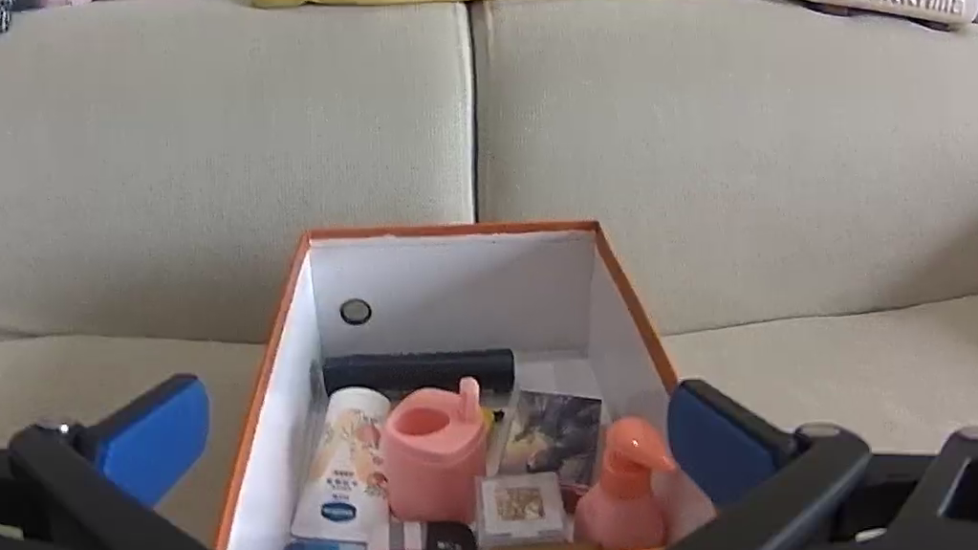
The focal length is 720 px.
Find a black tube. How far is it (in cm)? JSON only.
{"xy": [419, 368], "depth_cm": 48.2}
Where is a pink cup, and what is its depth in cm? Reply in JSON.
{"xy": [433, 454], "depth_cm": 37.1}
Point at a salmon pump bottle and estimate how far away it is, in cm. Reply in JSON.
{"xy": [624, 493], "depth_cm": 32.2}
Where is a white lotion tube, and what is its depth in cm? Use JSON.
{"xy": [347, 464], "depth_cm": 43.0}
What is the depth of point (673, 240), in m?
0.602
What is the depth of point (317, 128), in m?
0.596
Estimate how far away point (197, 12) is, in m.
0.614
